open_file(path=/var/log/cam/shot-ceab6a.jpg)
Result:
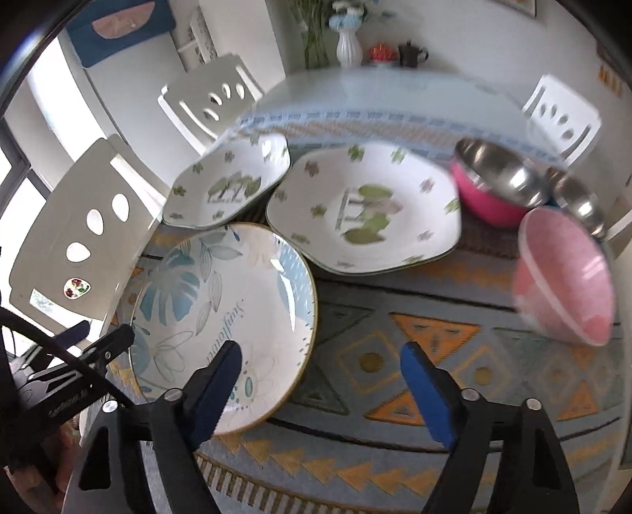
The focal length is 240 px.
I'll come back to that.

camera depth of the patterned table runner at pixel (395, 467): 138 mm
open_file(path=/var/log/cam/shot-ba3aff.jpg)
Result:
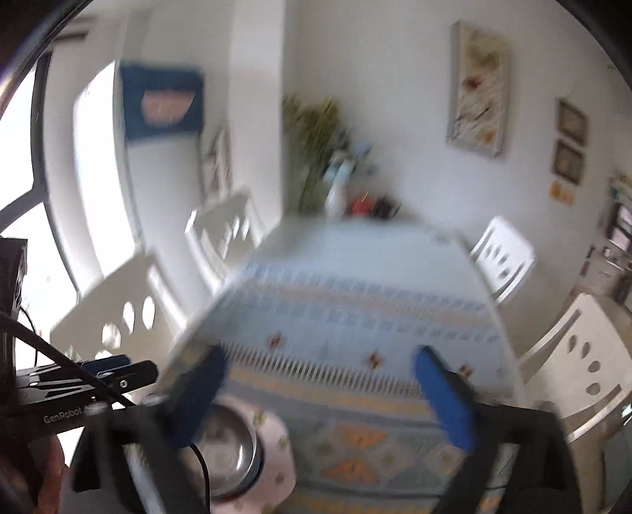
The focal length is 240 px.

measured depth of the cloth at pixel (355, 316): 535 mm
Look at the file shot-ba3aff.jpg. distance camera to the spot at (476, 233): 1019 mm
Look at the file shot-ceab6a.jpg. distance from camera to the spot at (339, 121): 370 mm
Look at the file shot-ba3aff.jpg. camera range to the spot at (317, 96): 840 mm
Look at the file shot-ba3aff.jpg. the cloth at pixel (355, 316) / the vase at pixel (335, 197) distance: 637 mm
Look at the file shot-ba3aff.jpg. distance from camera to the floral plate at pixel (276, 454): 251 mm
